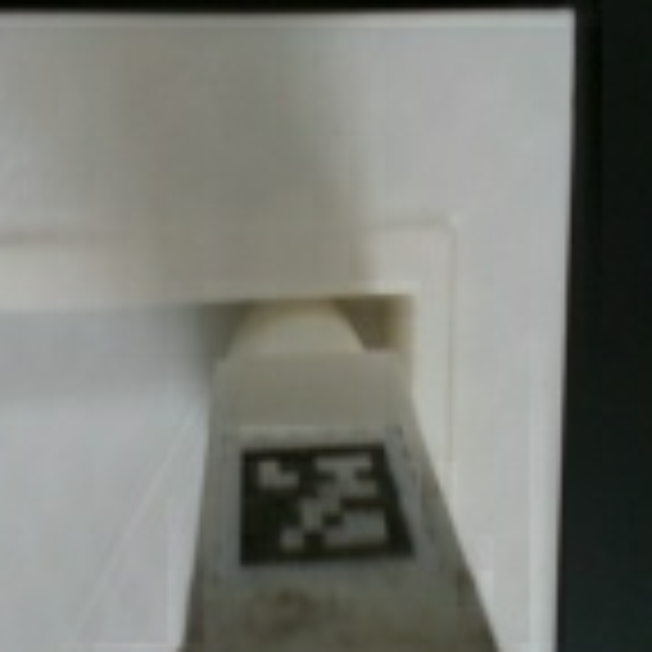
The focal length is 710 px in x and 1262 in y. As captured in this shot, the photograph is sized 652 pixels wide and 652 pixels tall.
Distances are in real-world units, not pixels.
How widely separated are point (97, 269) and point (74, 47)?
0.021 m

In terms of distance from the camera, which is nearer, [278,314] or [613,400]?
[278,314]

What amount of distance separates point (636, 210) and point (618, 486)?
0.035 metres

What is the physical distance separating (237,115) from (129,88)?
18 mm

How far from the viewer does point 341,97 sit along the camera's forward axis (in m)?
0.120

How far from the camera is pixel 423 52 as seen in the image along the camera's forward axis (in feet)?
0.399

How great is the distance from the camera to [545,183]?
0.127 meters

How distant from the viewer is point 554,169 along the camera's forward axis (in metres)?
0.127

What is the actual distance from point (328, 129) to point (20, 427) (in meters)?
0.074

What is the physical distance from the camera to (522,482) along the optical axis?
13.2cm

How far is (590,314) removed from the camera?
15.9 centimetres

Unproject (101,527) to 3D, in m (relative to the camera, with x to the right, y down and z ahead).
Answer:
(-0.047, 0.024, 0.149)

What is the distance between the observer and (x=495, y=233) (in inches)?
4.98

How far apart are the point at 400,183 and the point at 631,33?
6.2cm

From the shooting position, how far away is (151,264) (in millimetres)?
120

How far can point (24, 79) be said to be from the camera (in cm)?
11.3

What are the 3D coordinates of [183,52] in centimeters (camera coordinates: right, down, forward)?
(-2.3, -2.5, 11.6)

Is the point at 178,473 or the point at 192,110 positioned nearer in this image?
the point at 192,110

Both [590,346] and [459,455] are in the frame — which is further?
[590,346]

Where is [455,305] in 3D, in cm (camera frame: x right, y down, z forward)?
(2.3, -0.2, 12.7)

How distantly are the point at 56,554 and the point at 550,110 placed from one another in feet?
0.358
